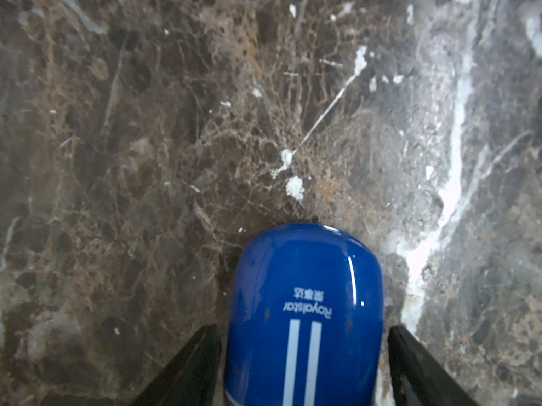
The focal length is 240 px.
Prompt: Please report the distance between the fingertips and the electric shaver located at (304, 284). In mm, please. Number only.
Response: 34

